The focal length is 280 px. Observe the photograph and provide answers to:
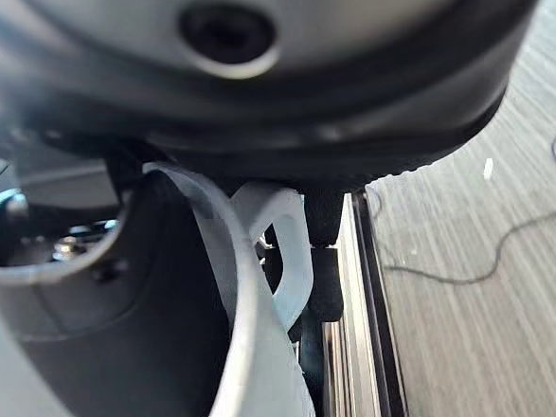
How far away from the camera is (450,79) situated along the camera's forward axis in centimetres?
5.3

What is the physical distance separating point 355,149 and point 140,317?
5.7 centimetres

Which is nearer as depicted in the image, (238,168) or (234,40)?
(234,40)

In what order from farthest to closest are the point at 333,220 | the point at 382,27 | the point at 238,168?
the point at 333,220
the point at 238,168
the point at 382,27

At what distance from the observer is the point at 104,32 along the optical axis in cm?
4.4

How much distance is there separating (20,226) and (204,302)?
39 mm

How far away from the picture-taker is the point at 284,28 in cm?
4.5

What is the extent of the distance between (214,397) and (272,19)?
0.07 meters

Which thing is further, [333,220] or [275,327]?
[333,220]

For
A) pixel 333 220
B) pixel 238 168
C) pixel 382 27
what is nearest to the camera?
pixel 382 27

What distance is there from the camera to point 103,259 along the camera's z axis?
0.05 meters

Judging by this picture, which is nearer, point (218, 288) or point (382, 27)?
point (382, 27)

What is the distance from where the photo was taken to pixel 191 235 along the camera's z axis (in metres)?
0.07

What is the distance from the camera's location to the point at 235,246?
71 millimetres

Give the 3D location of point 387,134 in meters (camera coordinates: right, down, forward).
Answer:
(0.024, -0.016, 0.063)

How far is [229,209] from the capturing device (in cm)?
7.4

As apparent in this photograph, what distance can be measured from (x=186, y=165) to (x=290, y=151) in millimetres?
25

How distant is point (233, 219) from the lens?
0.07 m

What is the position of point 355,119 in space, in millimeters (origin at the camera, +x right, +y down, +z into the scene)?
(16, -18, 61)

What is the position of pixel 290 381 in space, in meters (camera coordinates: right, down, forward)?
(0.003, 0.046, 0.076)

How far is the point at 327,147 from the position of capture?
0.07 metres

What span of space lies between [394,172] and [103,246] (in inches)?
2.64

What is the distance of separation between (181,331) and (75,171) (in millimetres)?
38
